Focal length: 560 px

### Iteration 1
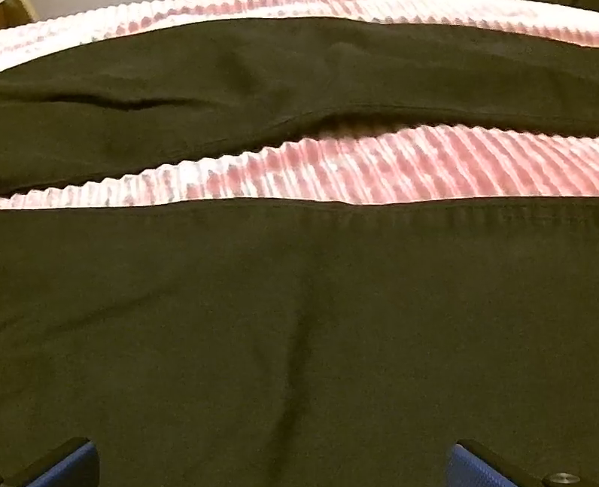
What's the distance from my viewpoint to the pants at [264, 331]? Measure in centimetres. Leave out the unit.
24.8
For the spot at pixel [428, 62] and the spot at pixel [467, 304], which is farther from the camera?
spot at pixel [428, 62]
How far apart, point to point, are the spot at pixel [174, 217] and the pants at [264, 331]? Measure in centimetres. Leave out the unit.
9.3

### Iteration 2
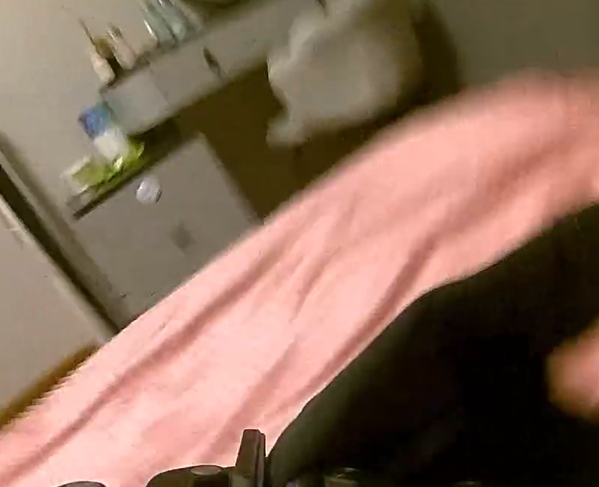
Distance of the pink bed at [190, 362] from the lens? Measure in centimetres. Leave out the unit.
44.7
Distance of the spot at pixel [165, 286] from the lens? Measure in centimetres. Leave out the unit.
145.0
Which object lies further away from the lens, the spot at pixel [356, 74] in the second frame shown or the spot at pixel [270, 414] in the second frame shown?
spot at pixel [356, 74] in the second frame shown
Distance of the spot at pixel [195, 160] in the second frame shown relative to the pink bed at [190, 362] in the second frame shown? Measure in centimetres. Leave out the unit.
104.3
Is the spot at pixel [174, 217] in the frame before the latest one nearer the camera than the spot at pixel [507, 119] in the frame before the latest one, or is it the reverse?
spot at pixel [174, 217] in the frame before the latest one
